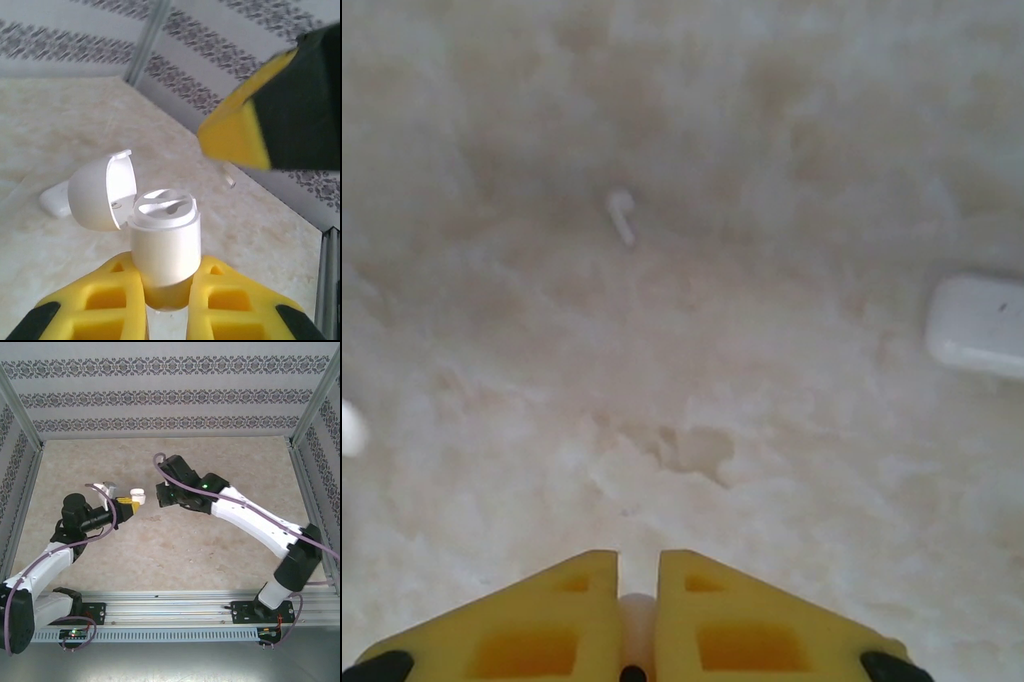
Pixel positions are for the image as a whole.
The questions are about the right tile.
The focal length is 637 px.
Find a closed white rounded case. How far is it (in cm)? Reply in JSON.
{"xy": [995, 326], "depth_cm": 29.0}
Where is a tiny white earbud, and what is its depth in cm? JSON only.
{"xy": [636, 631], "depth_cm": 7.9}
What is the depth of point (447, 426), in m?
0.355
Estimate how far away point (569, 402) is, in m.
0.344
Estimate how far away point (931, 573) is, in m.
0.288
